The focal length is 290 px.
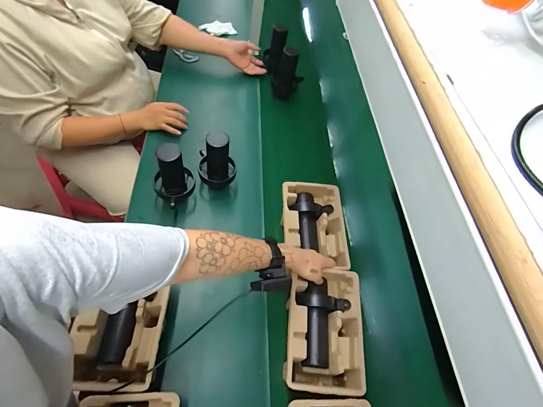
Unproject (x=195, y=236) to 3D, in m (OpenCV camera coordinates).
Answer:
(-0.103, 0.045, 0.396)

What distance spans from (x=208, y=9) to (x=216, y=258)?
1.349m

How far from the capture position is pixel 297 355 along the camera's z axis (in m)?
0.539

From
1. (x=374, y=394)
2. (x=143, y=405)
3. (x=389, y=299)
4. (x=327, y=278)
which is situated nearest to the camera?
(x=143, y=405)

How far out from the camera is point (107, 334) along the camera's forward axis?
0.512 metres

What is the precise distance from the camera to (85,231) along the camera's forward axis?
27.6 centimetres

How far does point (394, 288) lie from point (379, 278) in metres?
0.087

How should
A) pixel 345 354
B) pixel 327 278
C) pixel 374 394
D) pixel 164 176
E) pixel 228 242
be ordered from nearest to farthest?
pixel 228 242 < pixel 345 354 < pixel 327 278 < pixel 164 176 < pixel 374 394

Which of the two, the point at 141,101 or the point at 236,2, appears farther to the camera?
the point at 236,2

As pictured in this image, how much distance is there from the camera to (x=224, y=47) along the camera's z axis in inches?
39.70

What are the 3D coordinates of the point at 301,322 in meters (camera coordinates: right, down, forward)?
(0.058, 0.231, 0.567)

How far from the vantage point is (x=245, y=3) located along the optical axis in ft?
4.328

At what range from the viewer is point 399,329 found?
1.363 metres

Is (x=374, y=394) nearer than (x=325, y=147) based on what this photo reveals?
Yes

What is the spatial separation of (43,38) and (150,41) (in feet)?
1.114

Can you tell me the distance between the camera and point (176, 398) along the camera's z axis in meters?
0.468

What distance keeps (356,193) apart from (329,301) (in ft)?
3.813

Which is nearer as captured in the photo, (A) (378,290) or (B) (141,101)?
(B) (141,101)

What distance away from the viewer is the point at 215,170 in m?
0.782

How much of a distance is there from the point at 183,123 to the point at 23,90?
376 millimetres

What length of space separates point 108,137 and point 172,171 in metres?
0.273

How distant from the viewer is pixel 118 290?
0.983 ft

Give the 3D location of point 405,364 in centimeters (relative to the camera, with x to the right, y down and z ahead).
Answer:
(57.4, 69.3, 125.8)
